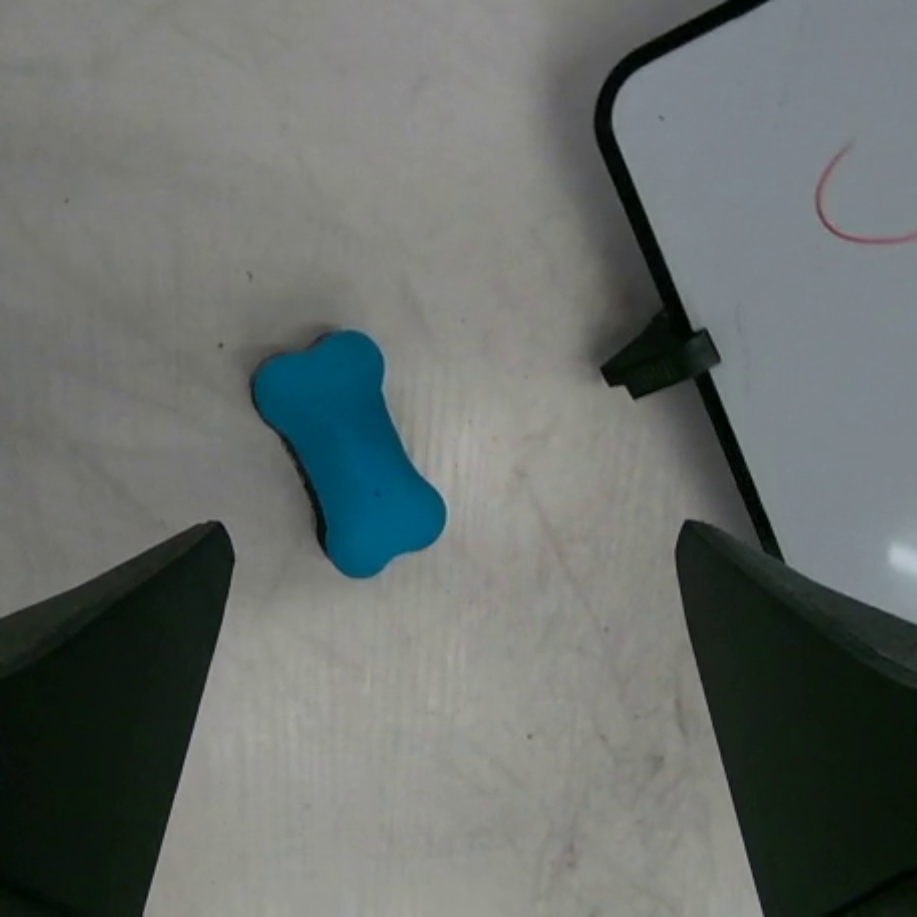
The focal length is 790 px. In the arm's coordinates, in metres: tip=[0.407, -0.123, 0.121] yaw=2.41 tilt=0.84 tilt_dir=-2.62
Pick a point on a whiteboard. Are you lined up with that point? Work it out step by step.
Whiteboard: at (853, 155)
Going straight down, the gripper lands at: (354, 477)
Gap right in the picture: about 0.143 m
Gap up in the picture: about 0.095 m
Picture right, in the arm's axes = (cos(yaw), sin(yaw)) = (cos(2.41), sin(2.41)) = (-0.744, 0.668)
Picture up, in the arm's axes = (-sin(yaw), cos(yaw)) = (-0.668, -0.744)
Move = gap right * picture right + gap up * picture up = 0.143 * (-0.744, 0.668) + 0.095 * (-0.668, -0.744) = (-0.170, 0.025) m
Target = tip + move = (0.407, -0.123) + (-0.170, 0.025) = (0.237, -0.098) m
Length of the move = sqrt((-0.170)^2 + 0.025^2) = 0.172 m
Lined up (within 0.02 m)? 0.172 >= 0.02, so no
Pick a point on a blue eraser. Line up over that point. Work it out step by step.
Blue eraser: at (320, 394)
Going straight down, the gripper lands at: (354, 477)
Gap right in the picture: about -0.009 m
Gap up in the picture: about 0.025 m
Picture right, in the arm's axes = (cos(yaw), sin(yaw)) = (cos(2.41), sin(2.41)) = (-0.744, 0.668)
Picture up, in the arm's axes = (-sin(yaw), cos(yaw)) = (-0.668, -0.744)
Move = gap right * picture right + gap up * picture up = -0.009 * (-0.744, 0.668) + 0.025 * (-0.668, -0.744) = (-0.010, -0.025) m
Target = tip + move = (0.407, -0.123) + (-0.010, -0.025) = (0.397, -0.148) m
Length of the move = sqrt((-0.010)^2 + (-0.025)^2) = 0.027 m
Lined up before the move (within 0.02 m)? 0.027 >= 0.02, so no
